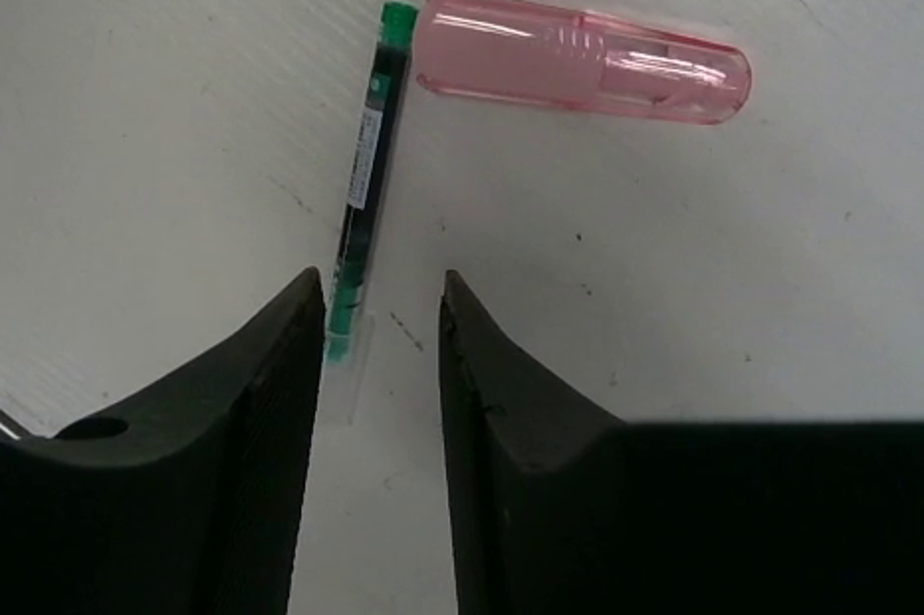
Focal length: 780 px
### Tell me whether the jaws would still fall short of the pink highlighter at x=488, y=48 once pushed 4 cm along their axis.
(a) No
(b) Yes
b

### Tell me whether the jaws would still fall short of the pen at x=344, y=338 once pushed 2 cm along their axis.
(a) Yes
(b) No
a

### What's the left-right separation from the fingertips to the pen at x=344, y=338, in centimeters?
Left by 1.6 cm

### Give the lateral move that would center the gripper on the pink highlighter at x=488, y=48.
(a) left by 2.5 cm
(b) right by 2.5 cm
b

